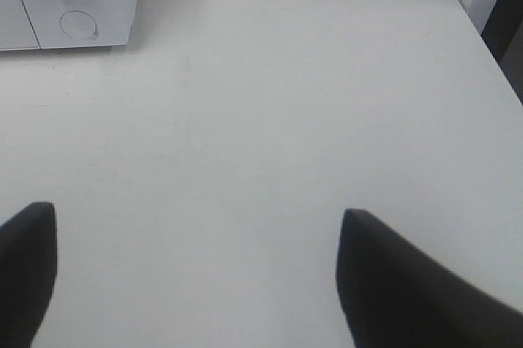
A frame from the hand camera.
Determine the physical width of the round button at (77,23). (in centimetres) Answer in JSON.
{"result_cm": 3.4}
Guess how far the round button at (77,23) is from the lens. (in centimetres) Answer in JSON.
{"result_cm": 49.3}
